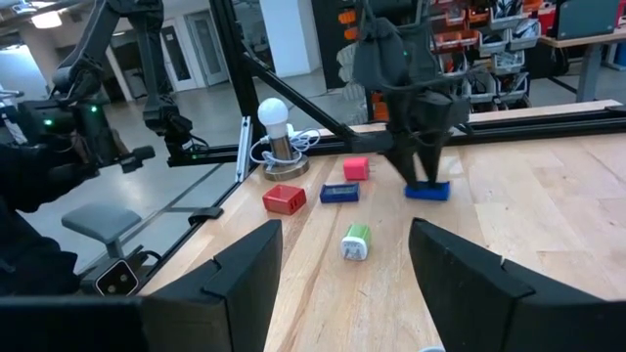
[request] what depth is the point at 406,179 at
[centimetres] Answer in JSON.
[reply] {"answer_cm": 46}
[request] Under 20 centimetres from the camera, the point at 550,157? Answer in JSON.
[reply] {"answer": false}
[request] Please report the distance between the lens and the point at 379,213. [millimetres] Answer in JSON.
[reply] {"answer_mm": 457}
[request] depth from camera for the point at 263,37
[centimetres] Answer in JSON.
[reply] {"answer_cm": 523}
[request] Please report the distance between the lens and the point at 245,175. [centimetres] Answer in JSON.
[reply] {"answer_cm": 67}
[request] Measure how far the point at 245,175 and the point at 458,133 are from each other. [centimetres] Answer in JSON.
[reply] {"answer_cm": 43}
